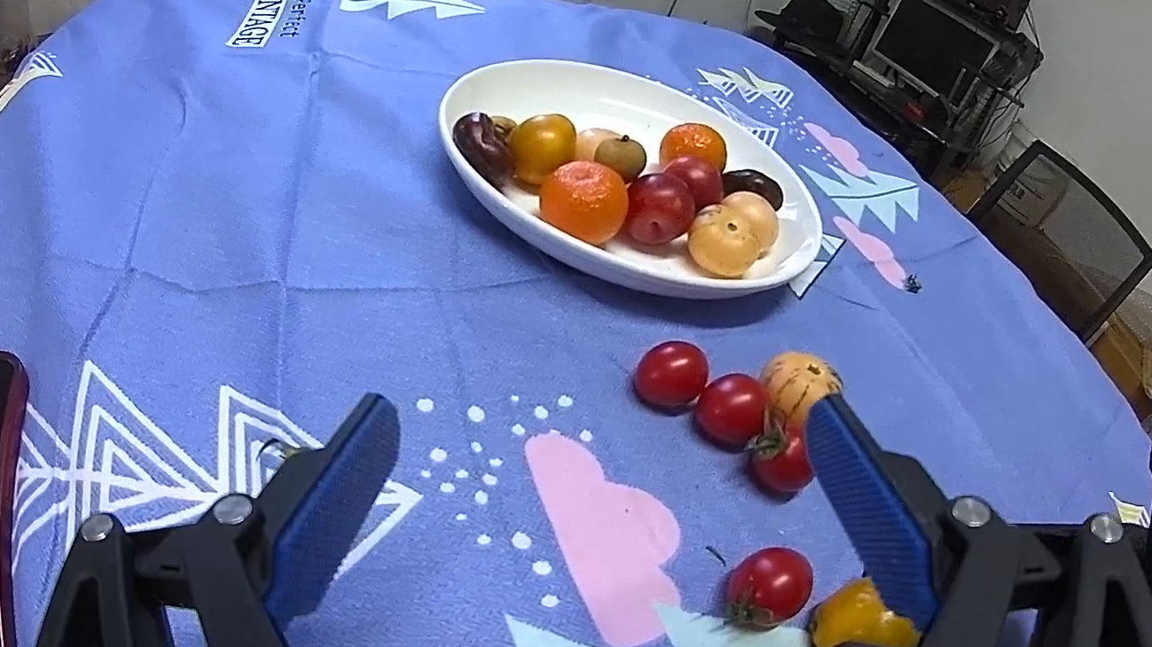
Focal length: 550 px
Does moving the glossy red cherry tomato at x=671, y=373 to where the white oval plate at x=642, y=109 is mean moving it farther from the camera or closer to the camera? Farther.
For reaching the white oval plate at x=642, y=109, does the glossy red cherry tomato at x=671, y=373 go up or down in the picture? Up.
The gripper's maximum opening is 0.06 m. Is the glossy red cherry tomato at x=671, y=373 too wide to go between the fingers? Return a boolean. False
